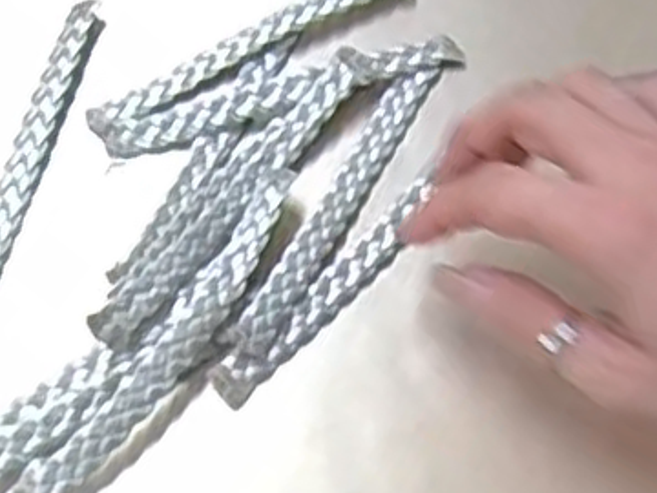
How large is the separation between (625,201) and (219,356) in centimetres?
13.8

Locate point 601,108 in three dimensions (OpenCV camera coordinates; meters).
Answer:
(0.081, -0.041, 0.329)

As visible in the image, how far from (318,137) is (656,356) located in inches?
5.94

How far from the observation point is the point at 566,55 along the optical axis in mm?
426

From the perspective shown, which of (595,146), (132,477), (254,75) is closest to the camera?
(595,146)

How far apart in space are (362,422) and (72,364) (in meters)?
0.093

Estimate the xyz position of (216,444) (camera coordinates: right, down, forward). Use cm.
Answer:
(-3.5, 6.2, 35.4)

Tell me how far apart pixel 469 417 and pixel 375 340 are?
0.130 feet

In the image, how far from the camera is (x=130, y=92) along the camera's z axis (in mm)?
409

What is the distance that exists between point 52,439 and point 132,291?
51 mm

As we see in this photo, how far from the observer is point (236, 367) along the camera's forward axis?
360mm

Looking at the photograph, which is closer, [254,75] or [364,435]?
[364,435]

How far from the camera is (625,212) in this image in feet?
0.980

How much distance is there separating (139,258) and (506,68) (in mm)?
158

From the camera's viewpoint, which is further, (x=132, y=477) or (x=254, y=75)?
(x=254, y=75)

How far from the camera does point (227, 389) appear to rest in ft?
1.179

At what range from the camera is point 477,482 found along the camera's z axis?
1.135 ft

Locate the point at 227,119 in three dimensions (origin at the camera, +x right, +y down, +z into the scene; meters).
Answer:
(-0.036, -0.046, 0.402)

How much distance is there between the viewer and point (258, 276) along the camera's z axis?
1.219ft

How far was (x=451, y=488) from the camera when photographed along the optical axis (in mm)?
345

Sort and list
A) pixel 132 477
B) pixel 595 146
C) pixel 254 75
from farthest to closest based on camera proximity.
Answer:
pixel 254 75 > pixel 132 477 > pixel 595 146

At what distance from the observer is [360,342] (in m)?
0.370
